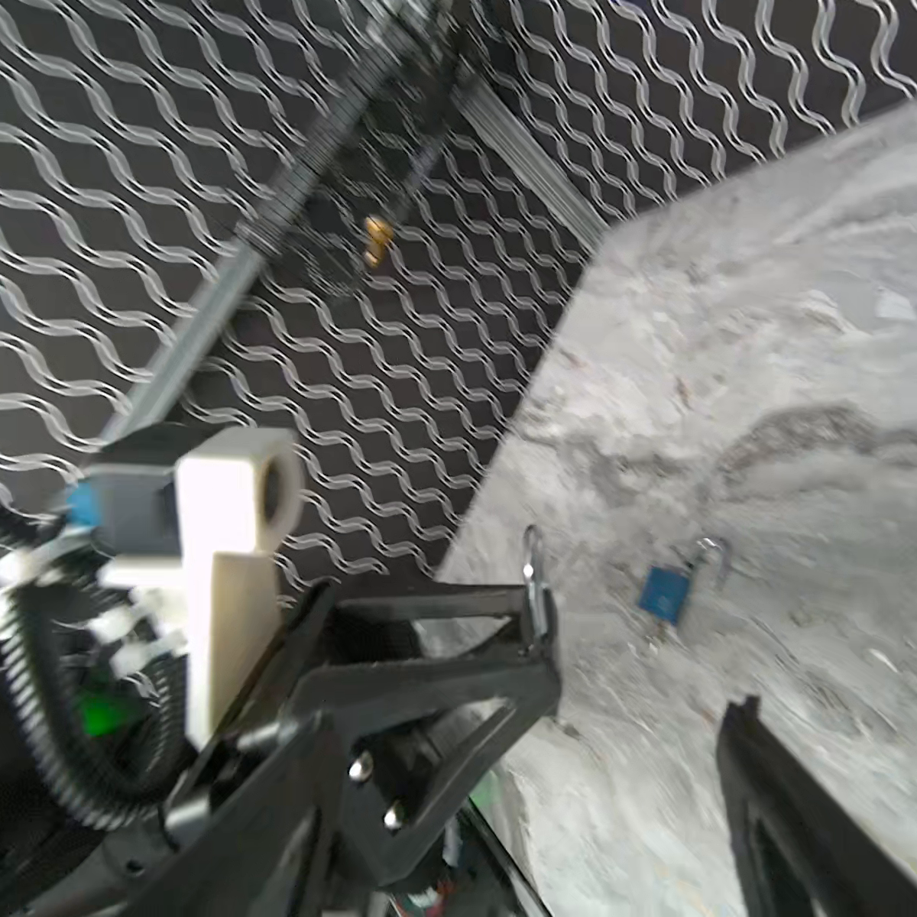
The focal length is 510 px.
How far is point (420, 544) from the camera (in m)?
0.755
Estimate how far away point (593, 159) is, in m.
0.770
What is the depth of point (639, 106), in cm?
66.2
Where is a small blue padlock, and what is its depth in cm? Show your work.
Pixel: (669, 581)
Endpoints: (646, 611), (726, 542)
Apparent span = √((726 - 646)² + (611 - 542)²) = 106 px
Actual span ≈ 8.1 cm
Distance = focal length × actual span / apparent span = 510 × 8.1 / 106 = 39.0 cm
